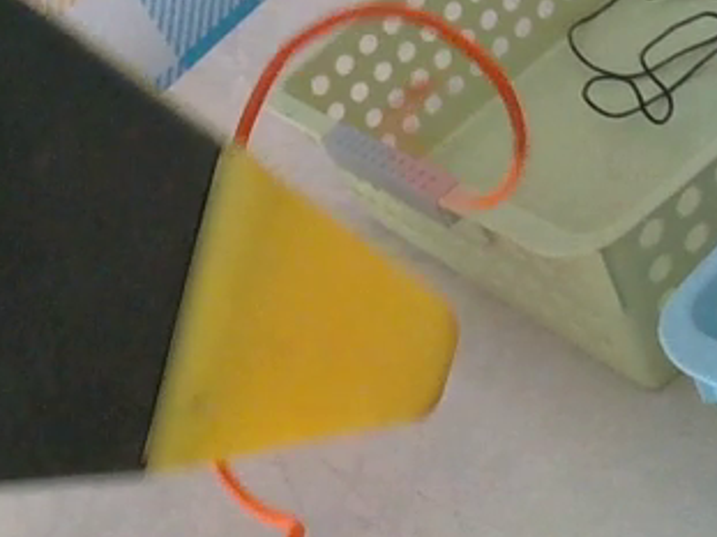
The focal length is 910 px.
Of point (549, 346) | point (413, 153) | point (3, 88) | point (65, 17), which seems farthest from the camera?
point (65, 17)

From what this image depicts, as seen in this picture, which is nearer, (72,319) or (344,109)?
(72,319)

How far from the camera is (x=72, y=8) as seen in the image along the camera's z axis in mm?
682

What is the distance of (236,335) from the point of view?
0.092 meters

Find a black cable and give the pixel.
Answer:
[699,40]

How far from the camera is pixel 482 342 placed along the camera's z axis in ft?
1.216

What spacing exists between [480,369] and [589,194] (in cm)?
9.4

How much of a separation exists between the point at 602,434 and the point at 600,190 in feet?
0.398

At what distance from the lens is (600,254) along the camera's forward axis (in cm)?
26.7

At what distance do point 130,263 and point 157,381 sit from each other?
0.012 m

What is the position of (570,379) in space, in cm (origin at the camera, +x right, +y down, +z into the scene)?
(7.6, 4.1, 33.9)

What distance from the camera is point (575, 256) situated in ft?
0.870

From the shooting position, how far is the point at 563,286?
309 millimetres

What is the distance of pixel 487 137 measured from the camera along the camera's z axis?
0.458 metres

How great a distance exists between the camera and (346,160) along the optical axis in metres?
0.360

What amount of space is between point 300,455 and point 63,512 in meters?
0.127

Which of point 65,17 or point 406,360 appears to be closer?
point 406,360

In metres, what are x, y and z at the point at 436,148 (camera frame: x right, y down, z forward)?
(0.038, -0.059, 0.469)
